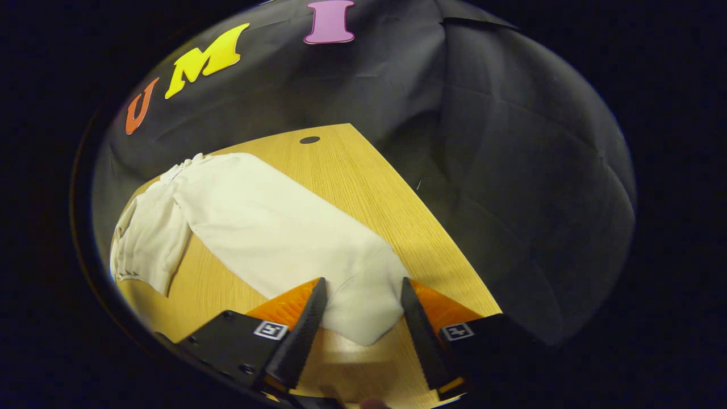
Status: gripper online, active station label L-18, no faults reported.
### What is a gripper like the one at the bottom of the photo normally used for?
It is normally used for grasping, holding and moving objects.

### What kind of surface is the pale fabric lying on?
A light wood-look tabletop

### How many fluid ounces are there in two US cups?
There are 16 US fluid ounces in two US cups.

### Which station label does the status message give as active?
The active station label is L-18.

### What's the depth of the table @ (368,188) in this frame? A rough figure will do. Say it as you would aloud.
Twenty-three centimetres.

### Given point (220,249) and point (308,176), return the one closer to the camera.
Point (220,249).

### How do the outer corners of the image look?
Very dark, nearly black

